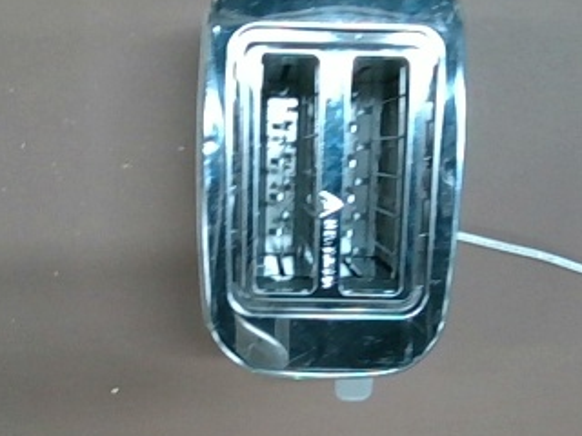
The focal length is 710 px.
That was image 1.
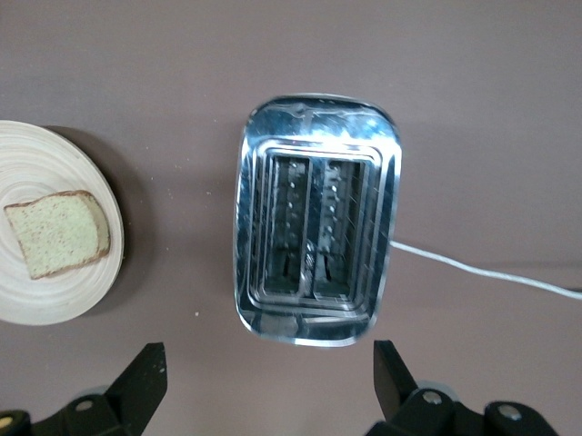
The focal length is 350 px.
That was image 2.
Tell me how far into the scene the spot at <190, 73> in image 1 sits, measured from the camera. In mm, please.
582 mm

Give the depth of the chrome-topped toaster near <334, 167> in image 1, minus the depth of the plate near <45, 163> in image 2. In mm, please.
-82 mm

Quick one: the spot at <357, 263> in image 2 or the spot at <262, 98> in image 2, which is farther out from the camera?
the spot at <262, 98> in image 2

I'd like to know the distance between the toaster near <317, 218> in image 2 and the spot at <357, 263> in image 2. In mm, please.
64 mm

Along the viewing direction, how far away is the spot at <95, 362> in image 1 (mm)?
600 mm

